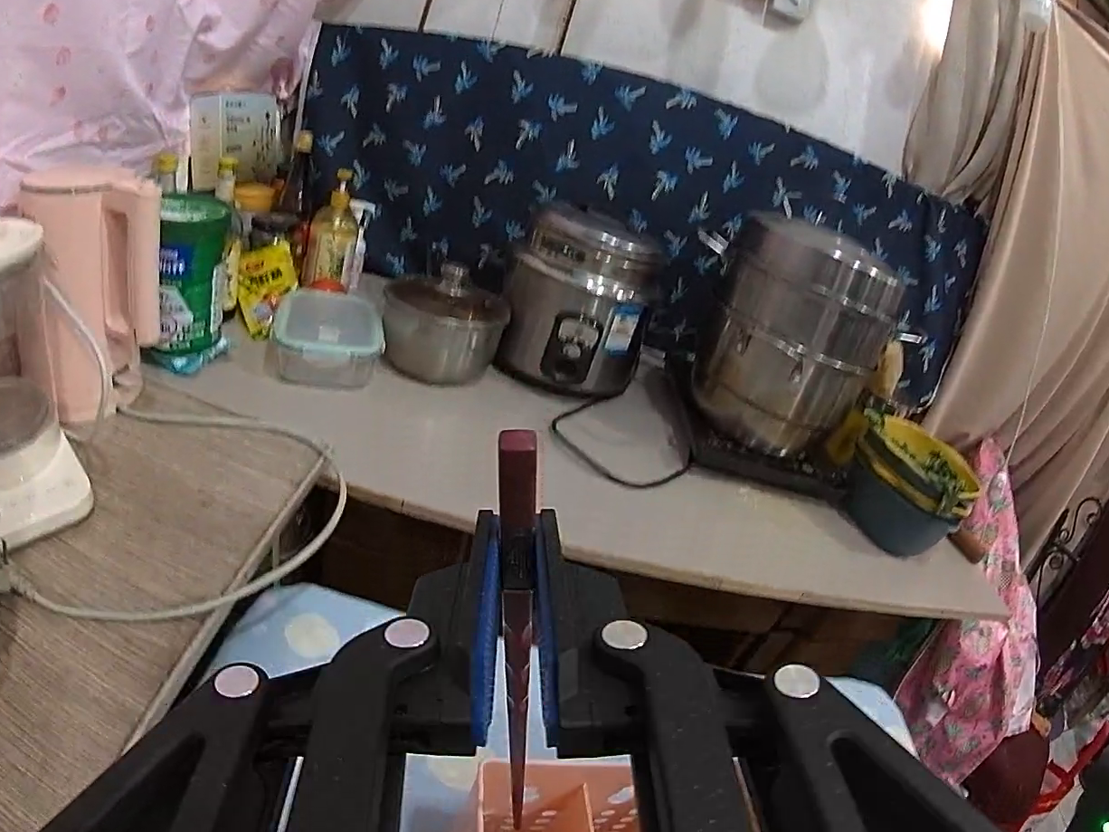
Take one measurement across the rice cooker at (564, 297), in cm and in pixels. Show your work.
True span ≈ 22.6 cm
Edge pixels: (506, 280), (648, 322)
Span in pixels = √((648 - 506)² + (322 - 280)²) = 148 px
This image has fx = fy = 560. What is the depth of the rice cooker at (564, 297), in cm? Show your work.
Distance from the camera = focal length · true span / span in pixels = 560 · 22.6 / 148 = 85.5 cm
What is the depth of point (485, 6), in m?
0.949
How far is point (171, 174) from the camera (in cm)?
67.0
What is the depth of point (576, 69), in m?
0.893
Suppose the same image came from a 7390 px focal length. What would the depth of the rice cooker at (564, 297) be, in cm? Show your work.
Distance from the camera = focal length · true span / span in pixels = 7390 · 22.6 / 148 = 1128.5 cm
